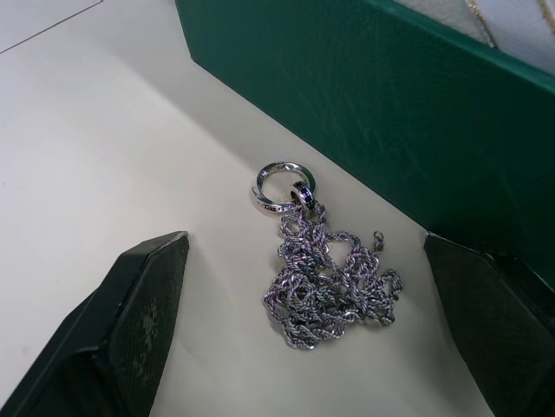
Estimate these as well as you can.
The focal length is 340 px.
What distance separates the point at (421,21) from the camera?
6.4 cm or so.
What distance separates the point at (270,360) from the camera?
9.1 cm or so.
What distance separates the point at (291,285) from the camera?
9.4 cm or so.
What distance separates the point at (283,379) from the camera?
8.8 cm or so.
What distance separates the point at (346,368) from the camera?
8.9 cm or so.
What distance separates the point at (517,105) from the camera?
6.0 cm or so.
